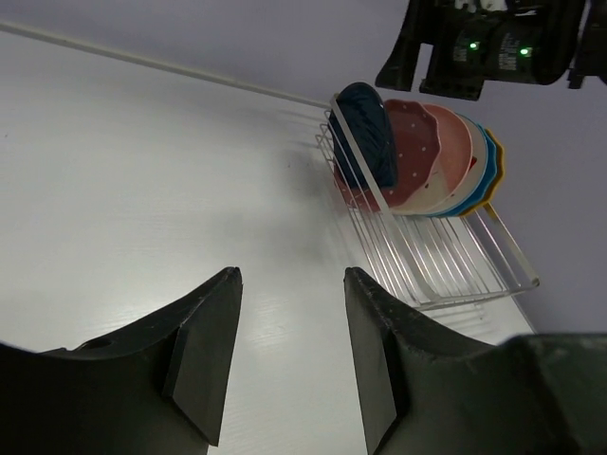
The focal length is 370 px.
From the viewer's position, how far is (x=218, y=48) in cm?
68.1

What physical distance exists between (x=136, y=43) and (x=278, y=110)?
0.271 meters

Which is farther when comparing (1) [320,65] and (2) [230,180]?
(1) [320,65]

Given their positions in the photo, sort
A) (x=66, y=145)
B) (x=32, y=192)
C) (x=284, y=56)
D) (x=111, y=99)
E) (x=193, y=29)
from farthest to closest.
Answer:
(x=284, y=56) → (x=193, y=29) → (x=111, y=99) → (x=66, y=145) → (x=32, y=192)

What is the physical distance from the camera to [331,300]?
52.0 centimetres

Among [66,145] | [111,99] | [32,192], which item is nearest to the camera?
[32,192]

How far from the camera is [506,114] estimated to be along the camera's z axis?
0.842 m

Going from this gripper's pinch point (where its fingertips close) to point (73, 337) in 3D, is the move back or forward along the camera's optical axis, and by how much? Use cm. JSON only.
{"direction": "forward", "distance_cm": 18.5}

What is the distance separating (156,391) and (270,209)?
19.81 inches

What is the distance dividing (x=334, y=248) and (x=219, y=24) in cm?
44.0

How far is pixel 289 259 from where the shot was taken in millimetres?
527

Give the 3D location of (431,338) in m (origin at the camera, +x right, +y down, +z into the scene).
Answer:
(0.025, 0.022, 0.075)

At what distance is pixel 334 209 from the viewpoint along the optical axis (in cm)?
64.6

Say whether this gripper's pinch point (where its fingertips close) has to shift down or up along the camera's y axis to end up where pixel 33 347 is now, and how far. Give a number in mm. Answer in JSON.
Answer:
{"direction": "down", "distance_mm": 82}

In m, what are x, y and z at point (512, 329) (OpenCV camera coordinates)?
(0.403, 0.188, 0.717)

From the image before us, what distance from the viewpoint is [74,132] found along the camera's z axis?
46.3cm

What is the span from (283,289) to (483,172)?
1.338ft

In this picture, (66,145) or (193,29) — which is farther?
(193,29)

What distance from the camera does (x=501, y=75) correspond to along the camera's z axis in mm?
330

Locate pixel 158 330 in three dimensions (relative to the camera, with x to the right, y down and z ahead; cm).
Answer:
(-3.3, 2.2, 8.3)

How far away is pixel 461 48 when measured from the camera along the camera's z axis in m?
0.355

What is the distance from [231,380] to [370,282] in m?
0.312

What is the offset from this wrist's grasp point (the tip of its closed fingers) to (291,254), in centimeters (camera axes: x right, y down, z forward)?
(-1.5, 1.5, 38.4)

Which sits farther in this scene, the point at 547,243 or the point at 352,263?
the point at 547,243

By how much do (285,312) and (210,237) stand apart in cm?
13.5

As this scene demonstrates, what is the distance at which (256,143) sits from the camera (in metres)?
0.639

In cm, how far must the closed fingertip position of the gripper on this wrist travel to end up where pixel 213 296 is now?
4.7
